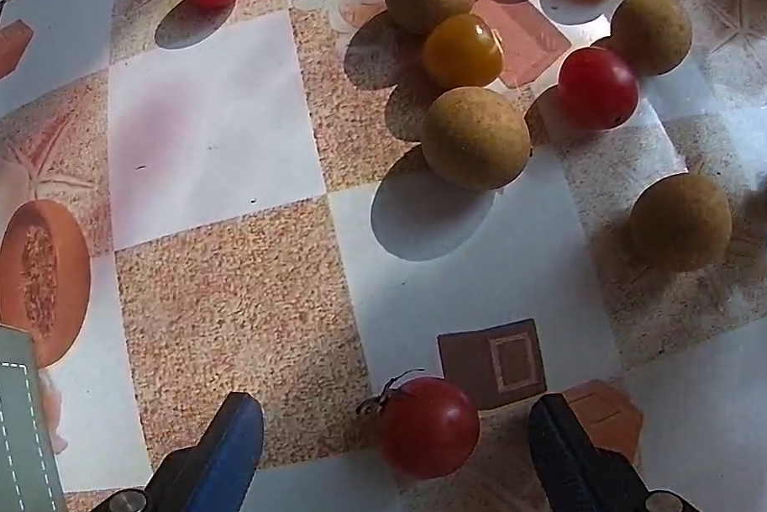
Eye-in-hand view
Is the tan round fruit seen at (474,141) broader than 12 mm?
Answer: Yes
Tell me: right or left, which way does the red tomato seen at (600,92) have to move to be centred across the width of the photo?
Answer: left
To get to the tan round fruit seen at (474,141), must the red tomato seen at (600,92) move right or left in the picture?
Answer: left
